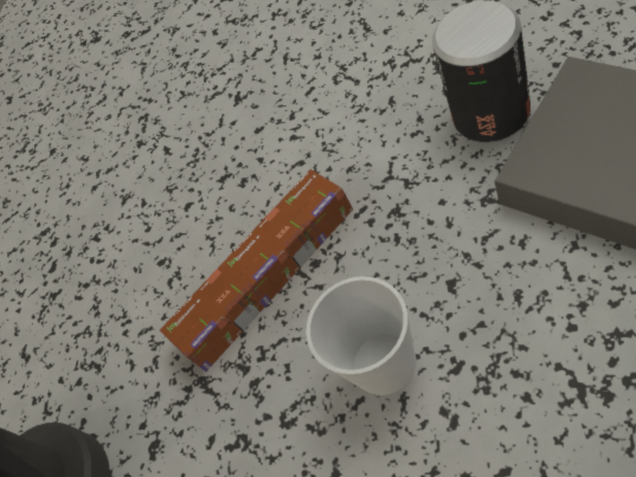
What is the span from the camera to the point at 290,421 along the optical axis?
1.871ft

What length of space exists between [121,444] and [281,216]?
24.7cm

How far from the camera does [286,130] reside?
744 mm

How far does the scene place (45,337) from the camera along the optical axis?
707 mm

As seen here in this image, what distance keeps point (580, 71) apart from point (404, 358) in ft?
1.008

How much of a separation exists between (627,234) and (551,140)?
0.103 metres

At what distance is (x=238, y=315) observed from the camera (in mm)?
615

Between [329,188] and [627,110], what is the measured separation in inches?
10.33

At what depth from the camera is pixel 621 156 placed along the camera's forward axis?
0.551 metres

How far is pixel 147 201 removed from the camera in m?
0.759

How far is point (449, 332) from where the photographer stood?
56.4cm

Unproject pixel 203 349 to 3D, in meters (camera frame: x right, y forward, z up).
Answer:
(-0.100, 0.603, -0.097)

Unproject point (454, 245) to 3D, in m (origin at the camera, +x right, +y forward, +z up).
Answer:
(0.119, 0.604, -0.006)

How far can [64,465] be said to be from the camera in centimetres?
58.0

